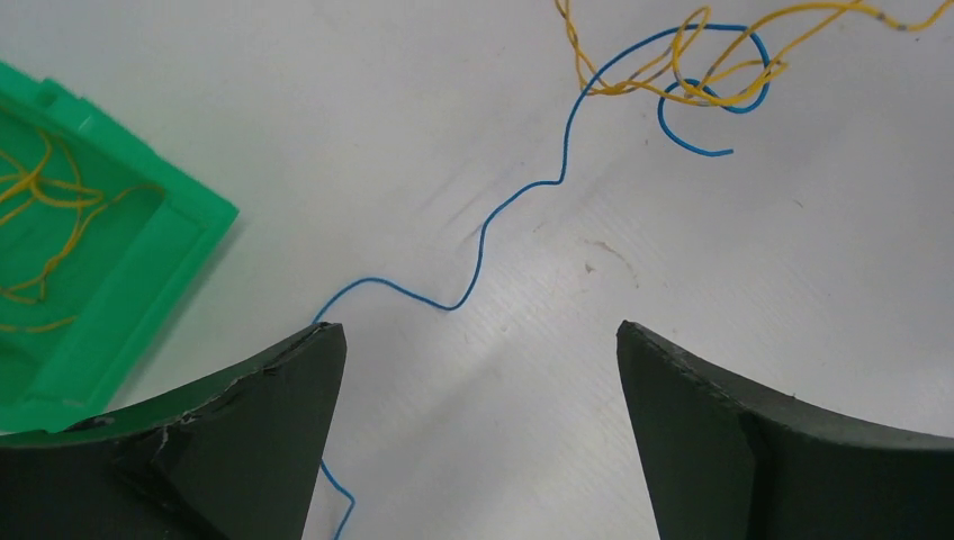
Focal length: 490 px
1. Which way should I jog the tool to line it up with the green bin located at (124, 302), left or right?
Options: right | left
left
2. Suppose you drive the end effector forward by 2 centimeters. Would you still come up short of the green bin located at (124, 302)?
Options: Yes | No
Yes
